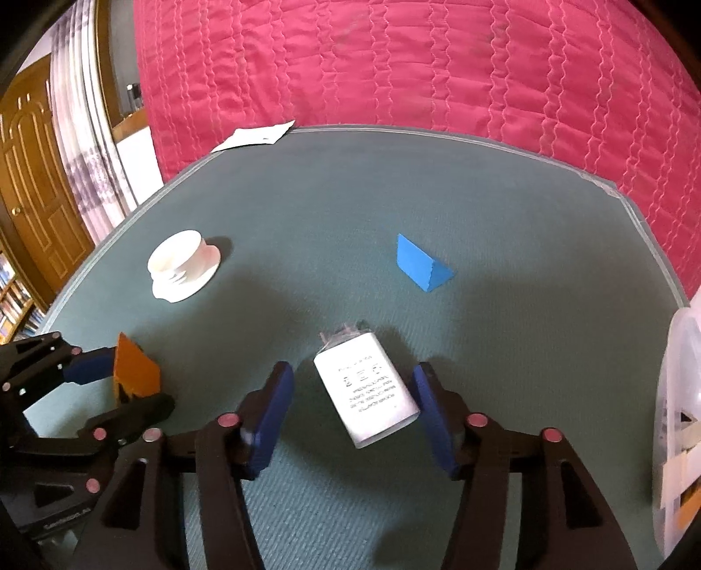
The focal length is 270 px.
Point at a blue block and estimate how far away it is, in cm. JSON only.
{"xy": [427, 272], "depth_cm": 14.7}
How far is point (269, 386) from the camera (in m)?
0.10
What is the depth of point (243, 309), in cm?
16.1
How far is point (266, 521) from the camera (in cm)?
8.3
